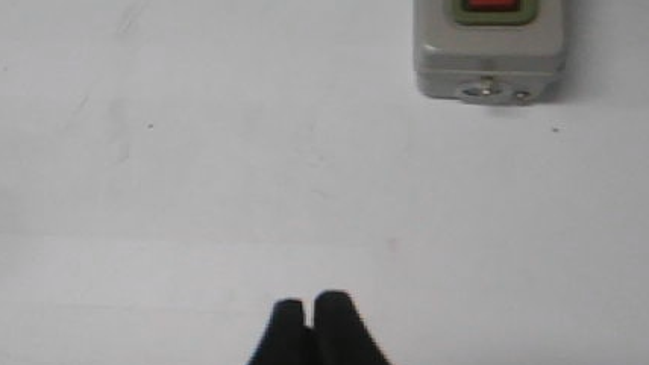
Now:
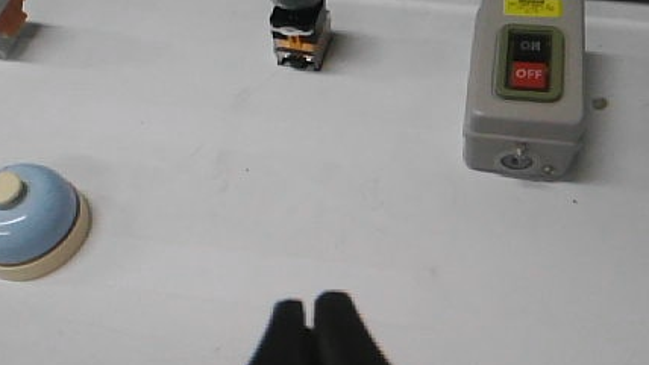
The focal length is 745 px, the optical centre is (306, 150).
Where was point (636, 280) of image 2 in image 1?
[625, 226]
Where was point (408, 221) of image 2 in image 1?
[354, 177]
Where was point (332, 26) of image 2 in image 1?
out of view
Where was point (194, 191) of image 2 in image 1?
[89, 163]
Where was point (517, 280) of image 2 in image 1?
[487, 242]
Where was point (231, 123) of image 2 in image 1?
[120, 60]
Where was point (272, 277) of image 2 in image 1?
[203, 272]
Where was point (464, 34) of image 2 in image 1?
out of view
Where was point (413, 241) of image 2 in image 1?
[361, 203]
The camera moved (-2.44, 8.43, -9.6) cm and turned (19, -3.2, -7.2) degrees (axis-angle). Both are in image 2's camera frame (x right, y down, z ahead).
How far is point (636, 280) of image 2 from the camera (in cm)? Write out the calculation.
Match in image 1: (625, 226)
Lens distortion: small
With the camera's turn undone = (625, 226) rotated by (-19, 3.2, 7.2) degrees = (683, 550)
Disparity in y = 550 - 280 = 270 px
Pixels from centre = 550 - 150 = 400 px
Depth = (focal length * move down - pixels from centre * move ahead) / disparity = (745 * 8.43 - 400 * (-9.6)) / 270 = (6280.35 - (-3840)) / 270 = 10120.35 / 270 = 37.5 cm
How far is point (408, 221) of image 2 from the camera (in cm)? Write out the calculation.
Match in image 1: (354, 177)
Lens distortion: small
With the camera's turn undone = (354, 177) rotated by (-19, 3.2, 7.2) degrees = (381, 447)
Disparity in y = 447 - 221 = 226 px
Pixels from centre = 447 - 150 = 297 px
Depth = (focal length * move down - pixels from centre * move ahead) / disparity = (745 * 8.43 - 297 * (-9.6)) / 226 = (6280.35 - (-2851.2)) / 226 = 9131.55 / 226 = 40.4 cm
